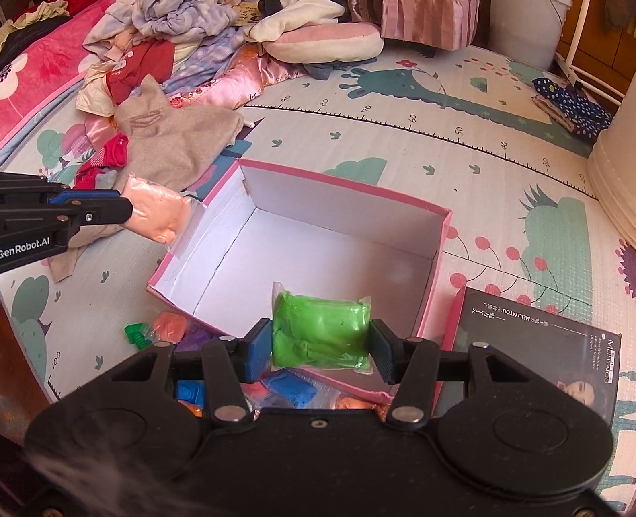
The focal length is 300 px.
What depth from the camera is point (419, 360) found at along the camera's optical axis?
81 mm

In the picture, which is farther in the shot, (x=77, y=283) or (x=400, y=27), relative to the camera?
(x=400, y=27)

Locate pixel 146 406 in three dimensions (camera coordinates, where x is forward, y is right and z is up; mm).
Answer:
(53, -38, -33)

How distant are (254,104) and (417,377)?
29.13 inches

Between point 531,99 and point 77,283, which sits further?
point 531,99

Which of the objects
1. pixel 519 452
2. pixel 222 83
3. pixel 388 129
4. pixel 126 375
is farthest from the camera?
pixel 222 83

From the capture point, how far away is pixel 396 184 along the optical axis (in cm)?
46.9

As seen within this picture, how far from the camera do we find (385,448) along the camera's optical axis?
0.156ft

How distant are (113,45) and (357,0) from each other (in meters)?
0.750

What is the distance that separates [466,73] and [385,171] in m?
0.536

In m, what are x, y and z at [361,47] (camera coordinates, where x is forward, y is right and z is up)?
(0.630, 0.112, 0.543)

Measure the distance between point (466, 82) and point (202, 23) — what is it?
2.463 ft

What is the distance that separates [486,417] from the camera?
0.050 meters

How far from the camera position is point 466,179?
461mm

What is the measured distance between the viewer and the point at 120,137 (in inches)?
17.91

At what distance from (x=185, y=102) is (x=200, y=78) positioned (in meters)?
0.147

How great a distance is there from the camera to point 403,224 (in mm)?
355

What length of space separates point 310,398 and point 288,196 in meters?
0.261

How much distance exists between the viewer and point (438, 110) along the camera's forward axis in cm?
57.2

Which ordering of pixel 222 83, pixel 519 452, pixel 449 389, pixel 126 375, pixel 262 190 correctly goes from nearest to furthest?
pixel 519 452, pixel 126 375, pixel 449 389, pixel 262 190, pixel 222 83

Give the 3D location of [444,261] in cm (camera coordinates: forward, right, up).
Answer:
(39.0, 17.5, -0.4)

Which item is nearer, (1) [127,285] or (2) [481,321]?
(2) [481,321]

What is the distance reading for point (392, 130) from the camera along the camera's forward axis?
54.5cm
